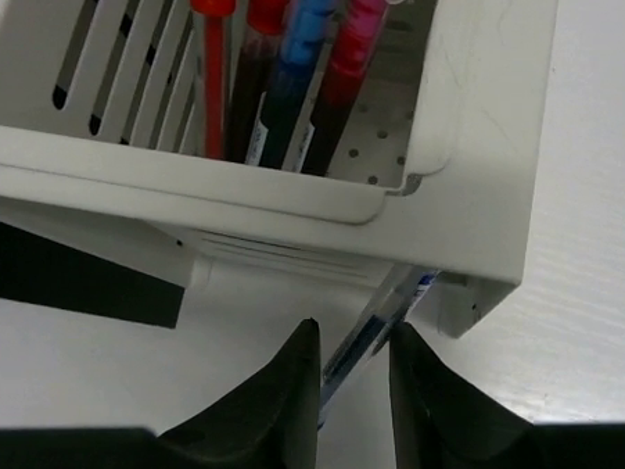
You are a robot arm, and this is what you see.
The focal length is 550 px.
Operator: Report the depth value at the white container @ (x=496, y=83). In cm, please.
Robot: 8.1 centimeters.
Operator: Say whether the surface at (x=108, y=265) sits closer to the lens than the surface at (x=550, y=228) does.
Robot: Yep.
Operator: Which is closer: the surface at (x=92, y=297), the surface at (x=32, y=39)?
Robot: The surface at (x=32, y=39).
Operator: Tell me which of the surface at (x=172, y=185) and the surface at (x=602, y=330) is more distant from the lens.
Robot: The surface at (x=602, y=330).
